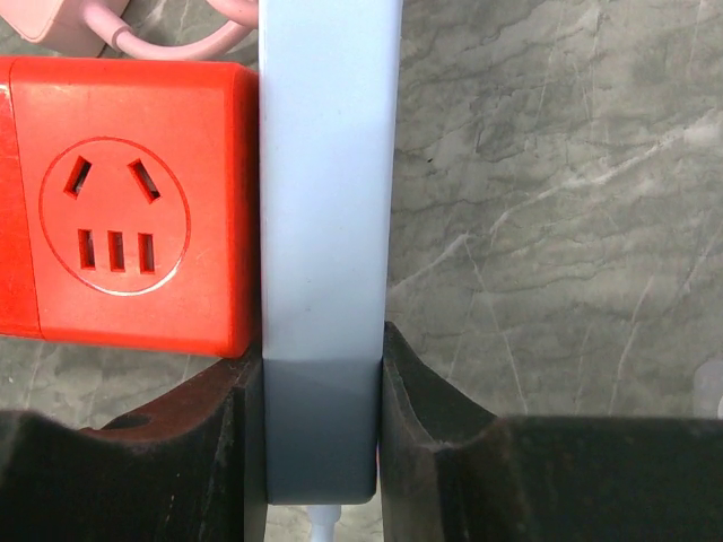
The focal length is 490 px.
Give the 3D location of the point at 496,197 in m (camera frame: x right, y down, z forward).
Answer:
(0.043, -0.024, 0.159)

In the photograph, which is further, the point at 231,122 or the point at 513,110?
the point at 513,110

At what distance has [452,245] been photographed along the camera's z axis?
0.164m

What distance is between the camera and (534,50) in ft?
0.501

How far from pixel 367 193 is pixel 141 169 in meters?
0.045

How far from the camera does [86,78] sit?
8.8 cm

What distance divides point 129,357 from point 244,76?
0.157m

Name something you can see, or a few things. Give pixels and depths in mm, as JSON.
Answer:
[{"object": "flat pale blue plug", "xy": [323, 169], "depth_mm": 97}, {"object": "red cube", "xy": [131, 203], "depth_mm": 94}]

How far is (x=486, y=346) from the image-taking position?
0.537ft

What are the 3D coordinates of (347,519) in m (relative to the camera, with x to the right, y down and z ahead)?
(-0.005, 0.093, 0.183)

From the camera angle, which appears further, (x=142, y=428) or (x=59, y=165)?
(x=59, y=165)

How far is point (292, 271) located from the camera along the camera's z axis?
0.334 ft

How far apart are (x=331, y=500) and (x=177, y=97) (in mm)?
92

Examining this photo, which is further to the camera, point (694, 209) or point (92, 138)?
point (694, 209)

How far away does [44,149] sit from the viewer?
0.304 feet

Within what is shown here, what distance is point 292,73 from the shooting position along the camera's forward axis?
0.300 feet

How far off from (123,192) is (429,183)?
0.100m

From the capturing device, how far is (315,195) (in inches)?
3.85
